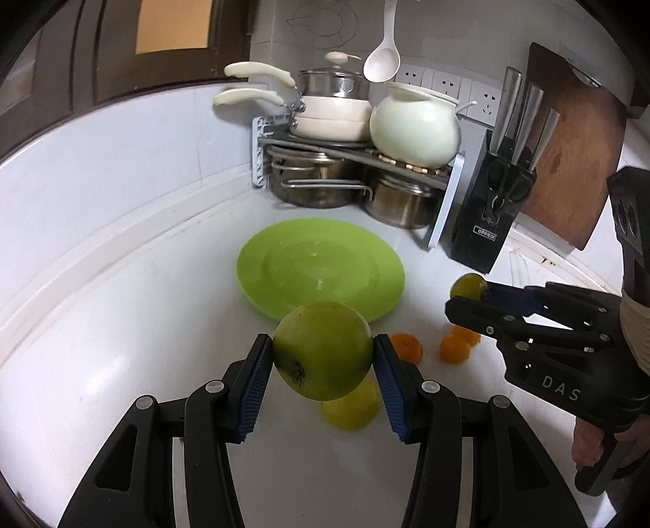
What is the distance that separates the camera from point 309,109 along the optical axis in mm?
378

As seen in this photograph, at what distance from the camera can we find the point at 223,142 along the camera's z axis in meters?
0.418

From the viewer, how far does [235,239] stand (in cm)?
38.2

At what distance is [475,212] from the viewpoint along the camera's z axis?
0.339 m

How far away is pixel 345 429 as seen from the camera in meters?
0.186

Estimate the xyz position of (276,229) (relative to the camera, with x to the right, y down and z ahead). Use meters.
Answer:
(-0.071, -0.070, 0.375)

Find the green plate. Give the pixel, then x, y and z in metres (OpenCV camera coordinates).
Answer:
(321, 268), at (-0.001, -0.009, 0.338)

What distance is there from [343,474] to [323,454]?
0.080 feet

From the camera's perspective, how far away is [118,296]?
0.859 ft

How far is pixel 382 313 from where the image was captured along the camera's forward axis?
0.875 feet

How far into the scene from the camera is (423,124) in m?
0.288

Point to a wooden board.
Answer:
[577,154]

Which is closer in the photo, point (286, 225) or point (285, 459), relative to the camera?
point (285, 459)

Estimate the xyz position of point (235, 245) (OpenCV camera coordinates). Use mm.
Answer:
(-134, -46, 368)

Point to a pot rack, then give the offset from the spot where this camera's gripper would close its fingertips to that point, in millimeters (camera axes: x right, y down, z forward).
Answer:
[352,152], offset (50, -242, 252)

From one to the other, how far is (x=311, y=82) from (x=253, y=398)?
1.584 feet

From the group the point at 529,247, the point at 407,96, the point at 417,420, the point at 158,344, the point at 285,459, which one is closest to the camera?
the point at 417,420

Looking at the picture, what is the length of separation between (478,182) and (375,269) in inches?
8.30

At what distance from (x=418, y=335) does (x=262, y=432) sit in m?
0.197

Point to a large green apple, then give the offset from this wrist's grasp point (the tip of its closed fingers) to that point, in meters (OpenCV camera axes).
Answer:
(322,350), offset (0.000, -0.005, -0.033)

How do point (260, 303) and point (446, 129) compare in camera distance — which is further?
point (446, 129)

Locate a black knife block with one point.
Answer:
(494, 211)
